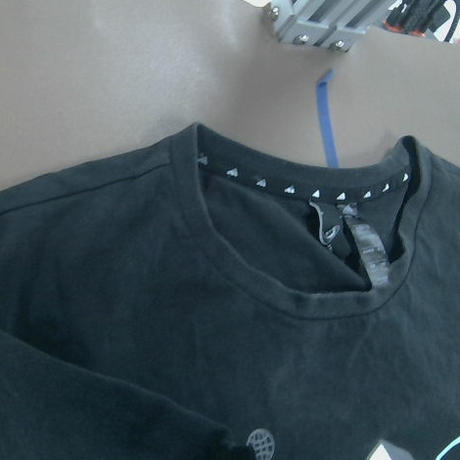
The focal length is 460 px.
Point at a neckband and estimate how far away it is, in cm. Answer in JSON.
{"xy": [197, 142], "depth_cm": 27.1}
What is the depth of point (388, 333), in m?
0.29
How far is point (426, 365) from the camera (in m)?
0.30
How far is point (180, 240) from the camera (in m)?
0.26
